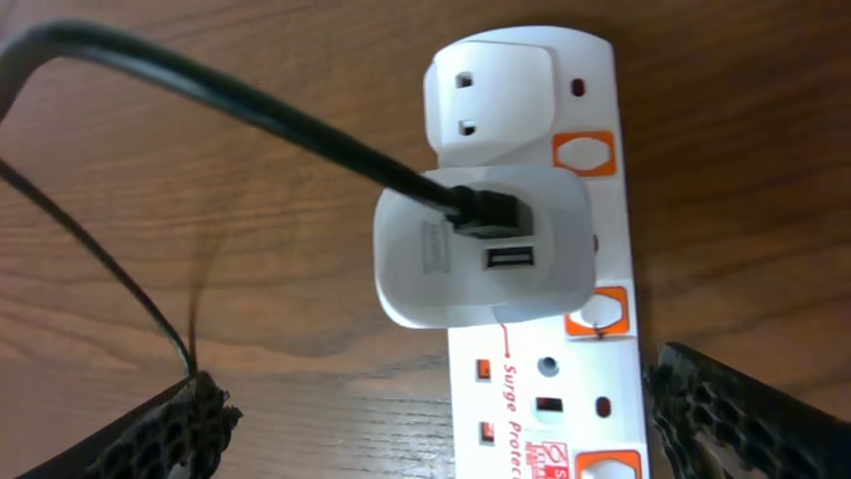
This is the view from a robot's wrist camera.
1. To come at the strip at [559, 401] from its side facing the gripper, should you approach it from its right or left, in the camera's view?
left
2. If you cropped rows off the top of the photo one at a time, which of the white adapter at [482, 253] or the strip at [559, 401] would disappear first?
the white adapter
